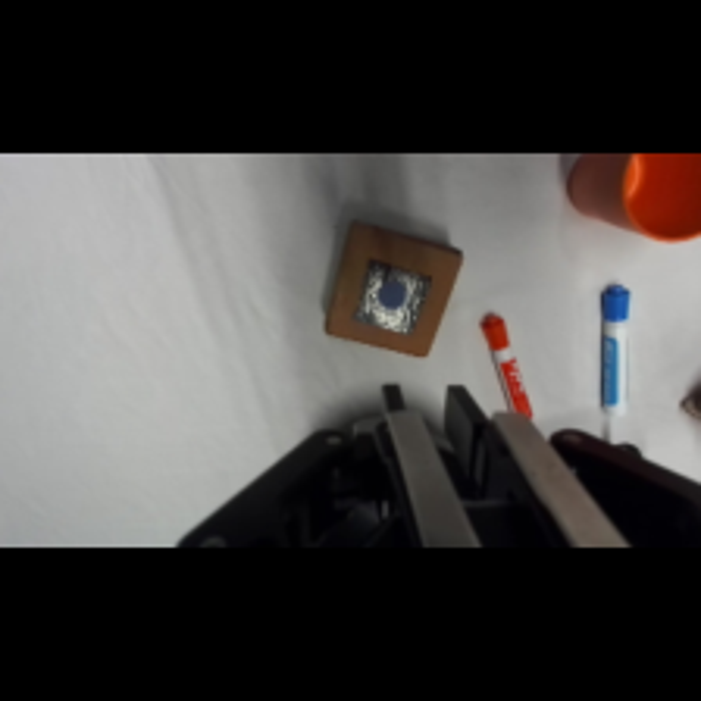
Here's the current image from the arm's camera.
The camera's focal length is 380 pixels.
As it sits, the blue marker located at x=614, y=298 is 1.6 cm tall.
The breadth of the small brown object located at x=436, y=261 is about 8.6 cm.
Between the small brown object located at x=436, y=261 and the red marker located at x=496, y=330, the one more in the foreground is the small brown object.
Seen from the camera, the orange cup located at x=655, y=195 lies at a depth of 28.1 cm.
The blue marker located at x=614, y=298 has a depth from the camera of 32.3 cm.
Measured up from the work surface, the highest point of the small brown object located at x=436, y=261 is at 3.8 cm.
